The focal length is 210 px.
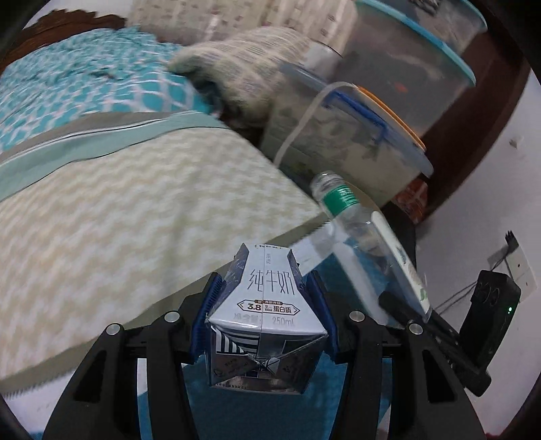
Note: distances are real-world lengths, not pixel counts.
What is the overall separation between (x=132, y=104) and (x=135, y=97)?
4.0 cm

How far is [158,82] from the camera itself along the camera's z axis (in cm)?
44.4

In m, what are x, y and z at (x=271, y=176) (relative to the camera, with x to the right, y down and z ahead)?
(0.011, -0.093, 0.367)

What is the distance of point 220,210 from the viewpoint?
0.881 feet

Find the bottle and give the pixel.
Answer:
[358, 230]

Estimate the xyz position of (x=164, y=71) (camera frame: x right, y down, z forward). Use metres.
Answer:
(-0.341, -0.529, 0.496)

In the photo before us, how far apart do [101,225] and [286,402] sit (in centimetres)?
27.1

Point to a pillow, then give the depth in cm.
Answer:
[243,68], 43.8 cm

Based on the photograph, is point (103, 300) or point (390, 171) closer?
point (103, 300)

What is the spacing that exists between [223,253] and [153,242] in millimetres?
80

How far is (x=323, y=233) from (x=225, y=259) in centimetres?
15.9

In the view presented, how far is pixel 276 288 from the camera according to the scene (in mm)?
102

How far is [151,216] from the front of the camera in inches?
8.70

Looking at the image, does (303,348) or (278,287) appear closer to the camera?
(303,348)

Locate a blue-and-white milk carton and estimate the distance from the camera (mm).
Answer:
(266, 311), 84 mm

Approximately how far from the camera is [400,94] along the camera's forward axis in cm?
35.6

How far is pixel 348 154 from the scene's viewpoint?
46.2cm

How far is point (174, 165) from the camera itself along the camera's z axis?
28.6 centimetres

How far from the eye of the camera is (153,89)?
42.0 centimetres

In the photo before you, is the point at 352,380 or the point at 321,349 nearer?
the point at 352,380
